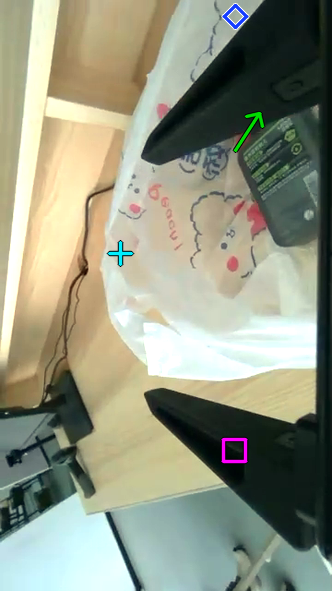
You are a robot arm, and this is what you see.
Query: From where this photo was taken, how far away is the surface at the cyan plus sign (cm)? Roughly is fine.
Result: around 26 centimetres
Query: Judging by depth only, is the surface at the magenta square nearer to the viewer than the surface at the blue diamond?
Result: yes
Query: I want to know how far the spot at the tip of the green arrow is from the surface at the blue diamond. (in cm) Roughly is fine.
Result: around 20 centimetres
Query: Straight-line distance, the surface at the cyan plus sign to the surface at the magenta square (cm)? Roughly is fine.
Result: around 20 centimetres
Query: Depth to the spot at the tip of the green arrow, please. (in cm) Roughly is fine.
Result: around 9 centimetres
